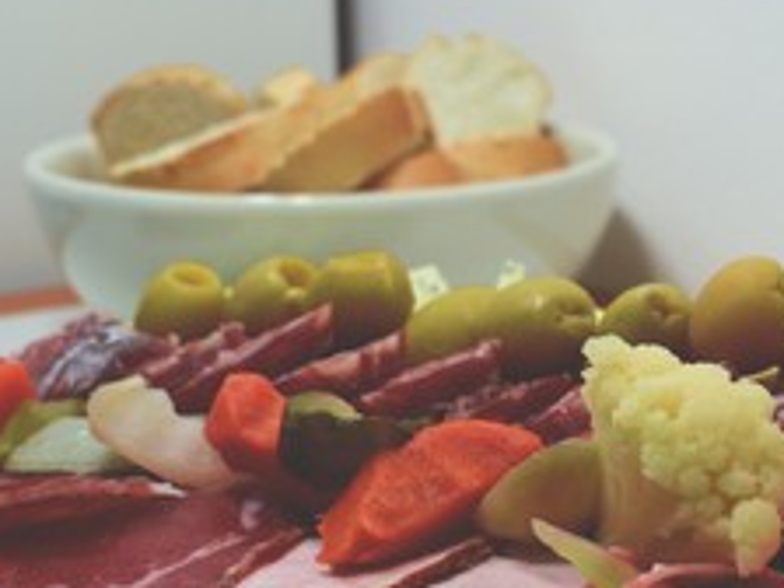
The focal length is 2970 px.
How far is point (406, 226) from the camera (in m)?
0.853
